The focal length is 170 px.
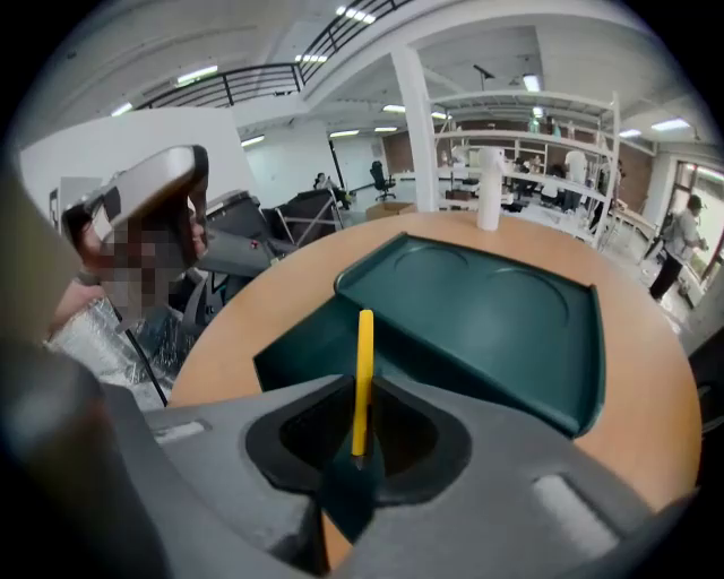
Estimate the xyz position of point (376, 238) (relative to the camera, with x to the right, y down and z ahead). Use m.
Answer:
(0.033, -0.132, 0.430)

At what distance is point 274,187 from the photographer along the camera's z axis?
333.5cm

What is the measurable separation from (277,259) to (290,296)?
0.340 meters

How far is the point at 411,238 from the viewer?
0.223 meters

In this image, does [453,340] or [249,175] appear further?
[249,175]

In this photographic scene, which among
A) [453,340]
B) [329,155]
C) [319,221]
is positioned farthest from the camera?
[329,155]

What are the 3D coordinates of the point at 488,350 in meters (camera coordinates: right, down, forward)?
(0.080, 0.039, 0.092)

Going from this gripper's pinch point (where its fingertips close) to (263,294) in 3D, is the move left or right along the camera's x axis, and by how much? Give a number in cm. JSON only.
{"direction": "left", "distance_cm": 21.1}

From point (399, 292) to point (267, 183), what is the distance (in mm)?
4457

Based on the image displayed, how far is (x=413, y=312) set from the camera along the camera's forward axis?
13.3 cm

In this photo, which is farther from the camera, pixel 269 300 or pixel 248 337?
pixel 269 300

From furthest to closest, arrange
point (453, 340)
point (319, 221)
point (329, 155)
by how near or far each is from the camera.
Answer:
point (329, 155) > point (319, 221) > point (453, 340)

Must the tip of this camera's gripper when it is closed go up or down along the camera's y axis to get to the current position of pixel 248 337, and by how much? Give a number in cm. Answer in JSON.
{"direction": "down", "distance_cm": 2.7}

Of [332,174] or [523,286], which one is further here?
[332,174]

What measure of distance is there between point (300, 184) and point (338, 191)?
0.978 meters

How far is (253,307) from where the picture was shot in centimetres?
31.2

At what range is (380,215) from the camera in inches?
84.72

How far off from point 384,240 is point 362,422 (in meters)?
0.379

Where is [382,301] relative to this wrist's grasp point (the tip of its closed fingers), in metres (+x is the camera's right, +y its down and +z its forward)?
(0.024, -0.042, 0.045)

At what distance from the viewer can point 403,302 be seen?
0.144 m

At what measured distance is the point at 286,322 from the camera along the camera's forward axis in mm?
254

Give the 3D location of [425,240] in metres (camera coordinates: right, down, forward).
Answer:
(0.081, -0.063, 0.209)

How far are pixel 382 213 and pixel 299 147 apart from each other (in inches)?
125.87

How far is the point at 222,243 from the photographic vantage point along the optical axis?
1.637 ft

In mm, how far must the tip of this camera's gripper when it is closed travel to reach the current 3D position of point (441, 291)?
98

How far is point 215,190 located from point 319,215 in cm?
102.0

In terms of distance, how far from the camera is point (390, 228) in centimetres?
45.5
